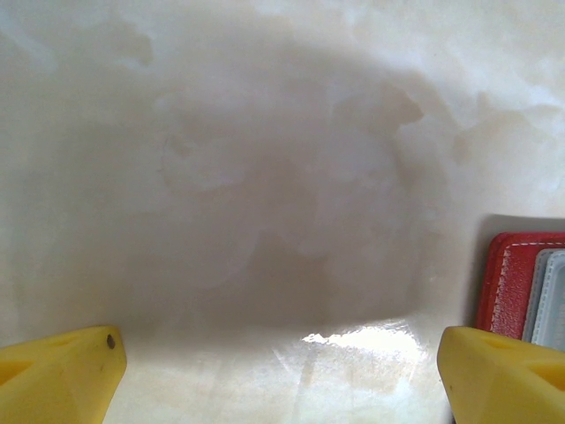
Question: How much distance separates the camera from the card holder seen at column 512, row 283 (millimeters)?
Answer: 100 mm.

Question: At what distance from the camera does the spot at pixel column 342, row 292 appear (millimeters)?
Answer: 99 mm.

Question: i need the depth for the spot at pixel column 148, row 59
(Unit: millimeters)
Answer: 79 mm.

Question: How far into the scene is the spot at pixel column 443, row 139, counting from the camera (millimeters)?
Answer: 94 mm.

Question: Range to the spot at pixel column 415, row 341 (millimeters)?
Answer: 106 mm.

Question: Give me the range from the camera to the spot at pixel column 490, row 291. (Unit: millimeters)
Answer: 101 mm.

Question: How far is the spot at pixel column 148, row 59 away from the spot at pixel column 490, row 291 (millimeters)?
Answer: 111 mm.

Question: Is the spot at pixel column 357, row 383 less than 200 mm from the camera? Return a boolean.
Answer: True

